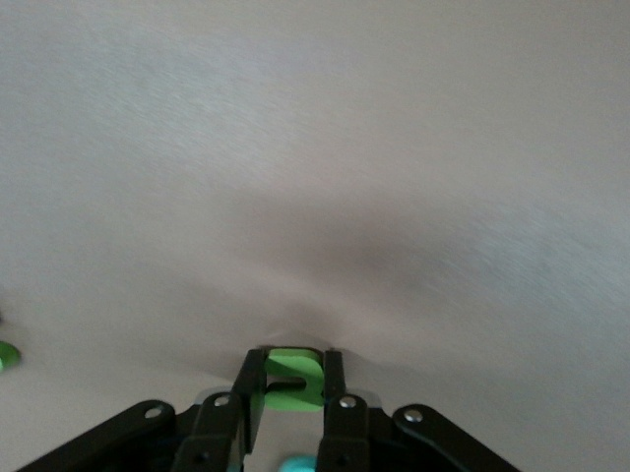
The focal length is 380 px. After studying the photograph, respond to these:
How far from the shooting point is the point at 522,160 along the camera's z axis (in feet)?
0.471

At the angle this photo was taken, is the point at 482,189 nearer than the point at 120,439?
No

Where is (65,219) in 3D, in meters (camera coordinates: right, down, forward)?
(-0.102, -0.008, 0.152)

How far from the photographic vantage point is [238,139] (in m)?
0.146

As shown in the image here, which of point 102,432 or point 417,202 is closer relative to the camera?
point 102,432

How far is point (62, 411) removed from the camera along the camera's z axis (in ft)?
0.541

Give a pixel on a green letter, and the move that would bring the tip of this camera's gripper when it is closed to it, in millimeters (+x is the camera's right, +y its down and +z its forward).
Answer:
(313, 381), offset (8, -6, -12)

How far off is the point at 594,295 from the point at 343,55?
0.445ft

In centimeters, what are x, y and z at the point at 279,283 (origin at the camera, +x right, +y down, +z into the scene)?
(-1.6, 1.7, 15.3)

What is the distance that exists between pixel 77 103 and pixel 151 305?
0.084 m

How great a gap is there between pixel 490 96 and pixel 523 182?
35mm

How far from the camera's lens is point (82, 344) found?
0.160 metres

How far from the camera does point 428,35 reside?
13.8 centimetres

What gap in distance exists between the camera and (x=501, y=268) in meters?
0.150

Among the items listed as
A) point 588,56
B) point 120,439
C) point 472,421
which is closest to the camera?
point 120,439

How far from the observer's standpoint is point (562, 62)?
13.8 cm

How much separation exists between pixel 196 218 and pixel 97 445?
0.082 m

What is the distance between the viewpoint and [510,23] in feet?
0.448
